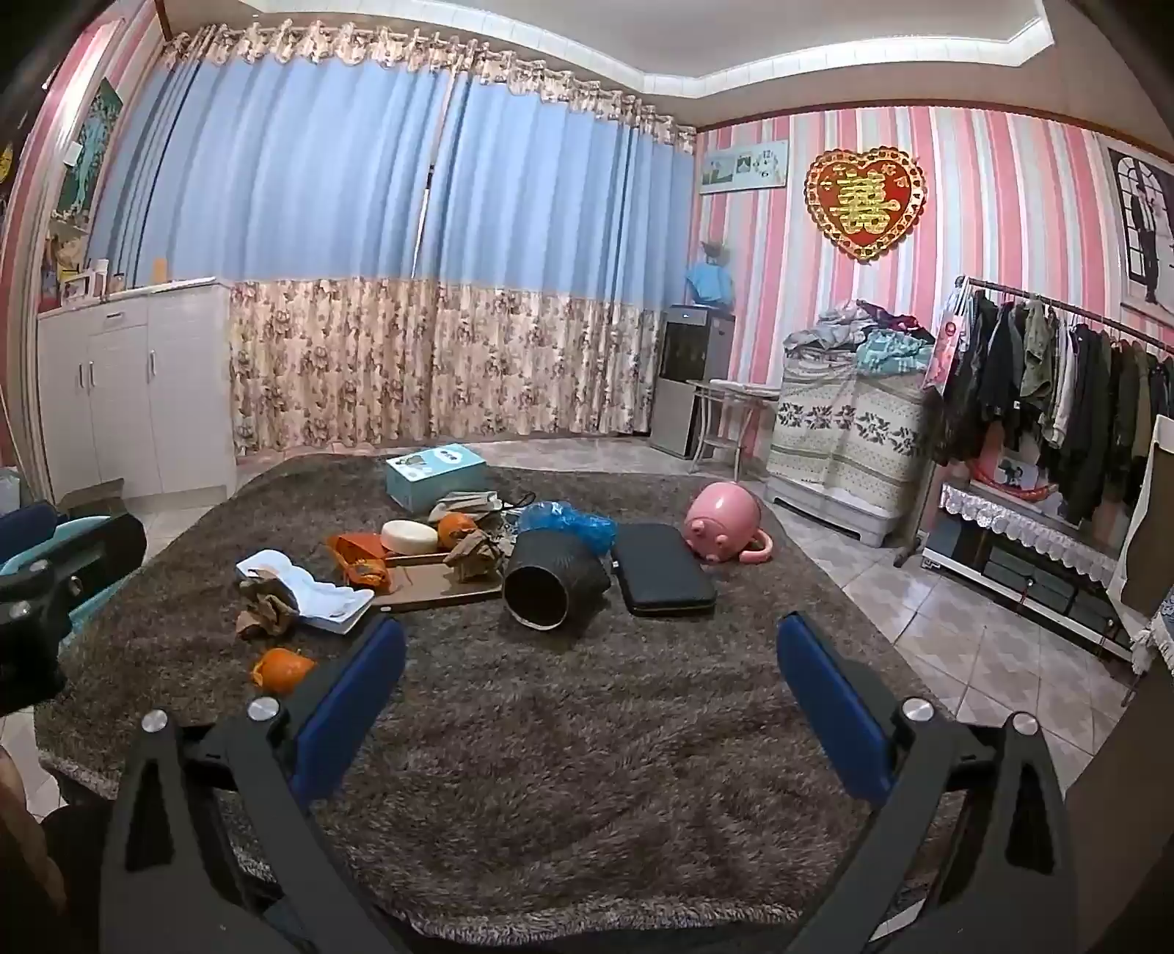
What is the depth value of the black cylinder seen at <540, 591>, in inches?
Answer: 14.0 in
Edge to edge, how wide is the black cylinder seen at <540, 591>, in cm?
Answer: 8.2 cm
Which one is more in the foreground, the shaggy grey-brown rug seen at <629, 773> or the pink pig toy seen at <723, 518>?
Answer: The shaggy grey-brown rug
